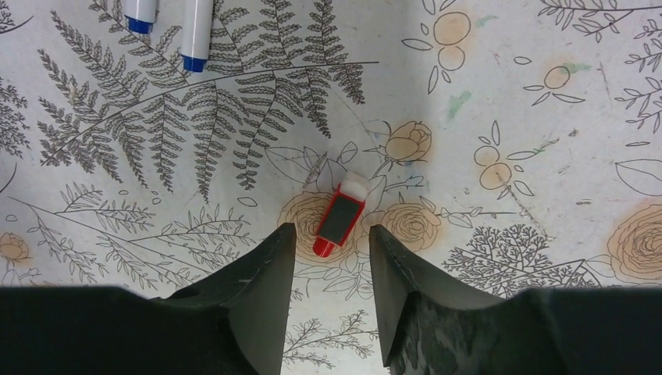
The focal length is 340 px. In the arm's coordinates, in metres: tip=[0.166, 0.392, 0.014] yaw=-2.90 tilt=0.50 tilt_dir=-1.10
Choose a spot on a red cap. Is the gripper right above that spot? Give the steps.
Red cap: at (322, 248)
Going straight down, the gripper lands at: (332, 232)
Error right in the picture ≈ -0.005 m
Error up in the picture ≈ -0.008 m
Picture right, in the arm's axes = (cos(yaw), sin(yaw)) = (cos(-2.90), sin(-2.90)) = (-0.971, -0.239)
Picture up, in the arm's axes = (-sin(yaw), cos(yaw)) = (0.239, -0.971)
Move = error right * picture right + error up * picture up = -0.005 * (-0.971, -0.239) + (-0.008) * (0.239, -0.971) = (0.003, 0.009) m
Goal = tip + move = (0.166, 0.392) + (0.003, 0.009) = (0.169, 0.401) m
Length of the move = sqrt(0.003^2 + 0.009^2) = 0.009 m
Lined up (within 0.02 m)? 0.009 < 0.02, so yes
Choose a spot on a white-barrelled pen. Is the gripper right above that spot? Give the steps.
White-barrelled pen: at (196, 47)
Going straight down, the gripper lands at: (332, 232)
Error right in the picture ≈ -0.049 m
Error up in the picture ≈ 0.076 m
Picture right, in the arm's axes = (cos(yaw), sin(yaw)) = (cos(-2.90), sin(-2.90)) = (-0.971, -0.239)
Picture up, in the arm's axes = (-sin(yaw), cos(yaw)) = (0.239, -0.971)
Move = error right * picture right + error up * picture up = -0.049 * (-0.971, -0.239) + 0.076 * (0.239, -0.971) = (0.066, -0.062) m
Goal = tip + move = (0.166, 0.392) + (0.066, -0.062) = (0.232, 0.330) m
Length of the move = sqrt(0.066^2 + (-0.062)^2) = 0.091 m
Lined up (within 0.02 m)? 0.091 >= 0.02, so no
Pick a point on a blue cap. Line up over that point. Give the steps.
Blue cap: at (139, 26)
Going straight down, the gripper lands at: (332, 232)
Error right in the picture ≈ -0.072 m
Error up in the picture ≈ 0.084 m
Picture right, in the arm's axes = (cos(yaw), sin(yaw)) = (cos(-2.90), sin(-2.90)) = (-0.971, -0.239)
Picture up, in the arm's axes = (-sin(yaw), cos(yaw)) = (0.239, -0.971)
Move = error right * picture right + error up * picture up = -0.072 * (-0.971, -0.239) + 0.084 * (0.239, -0.971) = (0.090, -0.064) m
Goal = tip + move = (0.166, 0.392) + (0.090, -0.064) = (0.256, 0.328) m
Length of the move = sqrt(0.090^2 + (-0.064)^2) = 0.110 m
Already lined up (within 0.02 m)? 0.110 >= 0.02, so no
